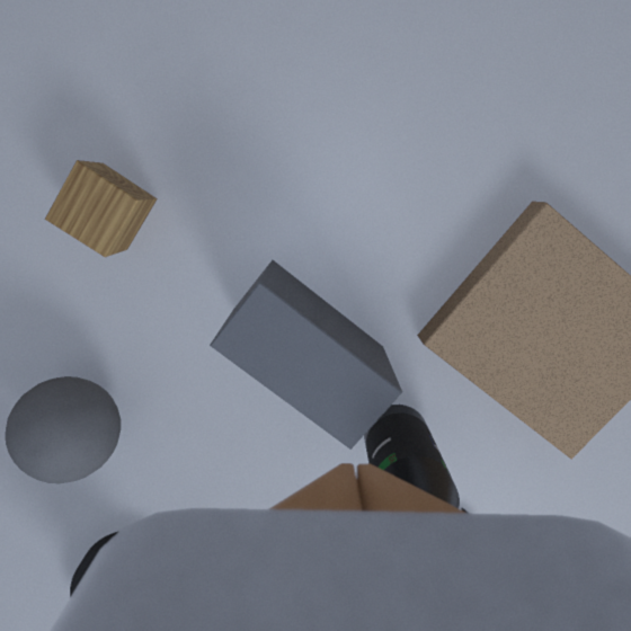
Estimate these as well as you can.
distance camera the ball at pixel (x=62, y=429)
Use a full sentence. The z-distance from the camera to the ball at pixel (x=62, y=429) is 12.0 inches.
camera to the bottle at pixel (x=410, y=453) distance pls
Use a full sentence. The bottle at pixel (x=410, y=453) has a depth from the camera of 11.8 inches.
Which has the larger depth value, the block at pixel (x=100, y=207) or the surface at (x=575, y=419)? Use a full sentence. Of the block at pixel (x=100, y=207) and the surface at (x=575, y=419), the camera is farther from the surface at (x=575, y=419).
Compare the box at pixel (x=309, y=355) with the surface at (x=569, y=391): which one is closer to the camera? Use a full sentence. From the camera's viewpoint, the closer of the box at pixel (x=309, y=355) and the surface at (x=569, y=391) is the box at pixel (x=309, y=355).
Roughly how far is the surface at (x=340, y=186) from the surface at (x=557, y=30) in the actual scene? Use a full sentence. In the real scene, the surface at (x=340, y=186) and the surface at (x=557, y=30) are separated by 6.1 inches, point to point.
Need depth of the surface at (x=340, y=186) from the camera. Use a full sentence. From the look of it, the surface at (x=340, y=186) is 13.1 inches from the camera.
